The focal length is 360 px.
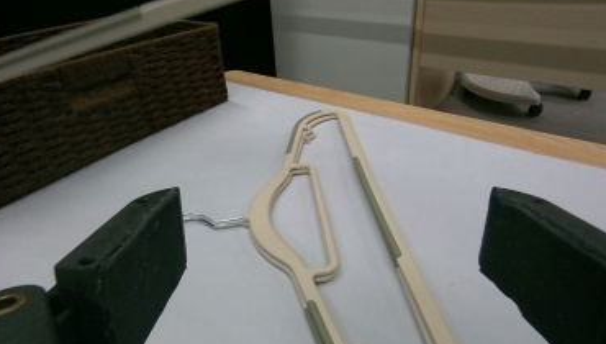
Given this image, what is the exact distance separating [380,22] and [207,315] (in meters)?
1.47

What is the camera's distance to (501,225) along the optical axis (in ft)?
0.29

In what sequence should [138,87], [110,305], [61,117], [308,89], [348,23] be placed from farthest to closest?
1. [348,23]
2. [308,89]
3. [138,87]
4. [61,117]
5. [110,305]

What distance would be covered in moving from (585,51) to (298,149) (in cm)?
123.0

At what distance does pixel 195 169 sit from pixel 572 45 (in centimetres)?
132.4

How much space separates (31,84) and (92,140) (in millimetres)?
87

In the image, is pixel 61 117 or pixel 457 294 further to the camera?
pixel 61 117

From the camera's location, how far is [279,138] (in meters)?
0.47

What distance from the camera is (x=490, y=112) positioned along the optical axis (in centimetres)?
179.3

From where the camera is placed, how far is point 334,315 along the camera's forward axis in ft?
0.81

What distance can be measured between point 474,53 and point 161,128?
4.180 ft

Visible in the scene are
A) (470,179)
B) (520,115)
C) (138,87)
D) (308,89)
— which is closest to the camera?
(470,179)

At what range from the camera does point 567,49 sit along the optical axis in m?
1.19

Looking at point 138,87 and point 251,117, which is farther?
point 251,117

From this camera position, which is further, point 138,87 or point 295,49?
point 295,49

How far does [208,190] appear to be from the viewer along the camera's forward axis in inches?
15.02

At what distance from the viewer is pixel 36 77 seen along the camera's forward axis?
37.6 cm

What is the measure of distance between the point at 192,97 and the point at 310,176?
0.25 meters

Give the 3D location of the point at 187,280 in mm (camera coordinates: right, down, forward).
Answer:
(-92, 87, 281)

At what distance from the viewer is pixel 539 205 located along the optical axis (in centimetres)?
8.3

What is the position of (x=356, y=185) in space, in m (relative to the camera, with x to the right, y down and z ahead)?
(0.055, 0.015, 0.368)

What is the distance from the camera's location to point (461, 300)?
0.25m

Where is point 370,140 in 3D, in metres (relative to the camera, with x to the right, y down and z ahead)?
(0.084, -0.039, 0.443)
